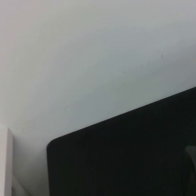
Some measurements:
The spot at (43, 168) sits 30.7 in from the camera.
The spot at (25, 83) sits 24.1 in from the camera.
The spot at (136, 94) sits 28.4 in from the camera.
The spot at (160, 133) sits 25.2 in from the camera.
The spot at (62, 137) sits 28.5 in from the camera.
The spot at (41, 31) sits 21.8 in from the camera.
